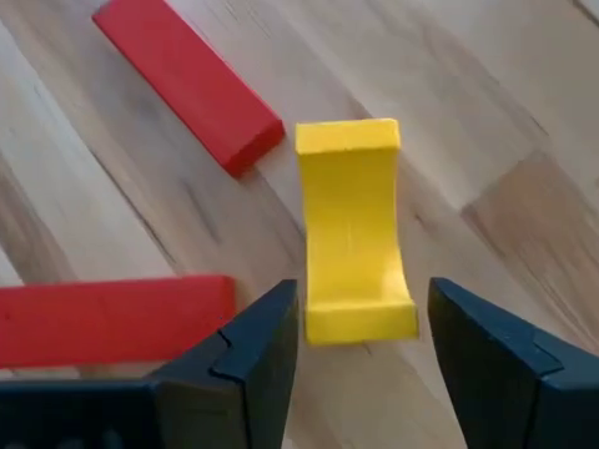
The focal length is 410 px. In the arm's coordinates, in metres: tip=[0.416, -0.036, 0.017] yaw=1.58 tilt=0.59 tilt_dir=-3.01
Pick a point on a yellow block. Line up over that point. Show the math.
Yellow block: at (362, 307)
Where the gripper would land: (368, 294)
Gap right in the image ≈ -0.002 m
Gap up in the image ≈ -0.004 m
Image right, in the arm's axes = (cos(yaw), sin(yaw)) = (cos(1.58), sin(1.58)) = (-0.009, 1.000)
Image up, in the arm's axes = (-sin(yaw), cos(yaw)) = (-1.000, -0.009)
Move = gap right × image right + gap up × image up = -0.002 × (-0.009, 1.000) + (-0.004) × (-1.000, -0.009) = (0.004, -0.002) m
Target = tip + move = (0.416, -0.036) + (0.004, -0.002) = (0.420, -0.038) m
Length of the move = √(0.004² + (-0.002)²) = 0.004 m
Lined up already (within 0.02 m)? 0.004 < 0.02, so yes
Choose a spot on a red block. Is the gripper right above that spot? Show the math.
Red block: at (92, 323)
Where the gripper would land: (368, 294)
Gap right in the image ≈ -0.083 m
Gap up in the image ≈ -0.008 m
Image right, in the arm's axes = (cos(yaw), sin(yaw)) = (cos(1.58), sin(1.58)) = (-0.009, 1.000)
Image up, in the arm's axes = (-sin(yaw), cos(yaw)) = (-1.000, -0.009)
Move = gap right × image right + gap up × image up = -0.083 × (-0.009, 1.000) + (-0.008) × (-1.000, -0.009) = (0.009, -0.083) m
Target = tip + move = (0.416, -0.036) + (0.009, -0.083) = (0.425, -0.119) m
Length of the move = √(0.009² + (-0.083)²) = 0.083 m
Lined up (within 0.02 m)? 0.083 ≥ 0.02, so no
